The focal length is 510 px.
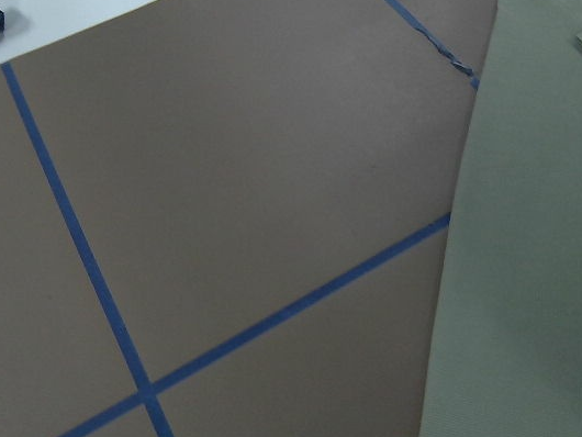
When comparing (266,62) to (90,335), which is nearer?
(90,335)

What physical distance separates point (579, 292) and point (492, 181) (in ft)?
0.39

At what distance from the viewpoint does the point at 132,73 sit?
1.759ft

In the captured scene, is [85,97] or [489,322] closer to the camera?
[489,322]

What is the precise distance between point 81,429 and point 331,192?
0.892ft

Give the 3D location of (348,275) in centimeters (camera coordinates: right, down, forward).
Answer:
(4.8, 4.7, 42.1)

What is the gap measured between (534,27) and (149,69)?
16.16 inches

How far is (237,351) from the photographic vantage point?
39.6 centimetres

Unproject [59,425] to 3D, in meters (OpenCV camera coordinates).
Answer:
(-0.169, 0.152, 0.377)

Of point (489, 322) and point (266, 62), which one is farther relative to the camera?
point (266, 62)

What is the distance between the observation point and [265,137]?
0.49 metres

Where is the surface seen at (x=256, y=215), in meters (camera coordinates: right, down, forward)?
(-0.030, -0.002, 0.451)

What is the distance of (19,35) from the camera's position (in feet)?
2.34

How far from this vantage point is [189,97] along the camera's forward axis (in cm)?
51.8

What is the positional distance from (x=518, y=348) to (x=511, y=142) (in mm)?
195

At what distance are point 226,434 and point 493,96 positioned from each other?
394 millimetres

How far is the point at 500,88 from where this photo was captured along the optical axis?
0.51 metres

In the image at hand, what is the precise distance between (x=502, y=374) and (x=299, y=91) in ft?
1.04

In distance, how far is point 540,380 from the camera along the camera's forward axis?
373 mm

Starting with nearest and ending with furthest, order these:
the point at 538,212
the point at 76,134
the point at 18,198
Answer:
1. the point at 538,212
2. the point at 18,198
3. the point at 76,134

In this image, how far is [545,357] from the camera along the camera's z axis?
380 millimetres

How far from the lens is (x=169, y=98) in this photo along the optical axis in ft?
1.70

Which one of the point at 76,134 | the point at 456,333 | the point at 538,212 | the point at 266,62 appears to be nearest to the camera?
the point at 456,333
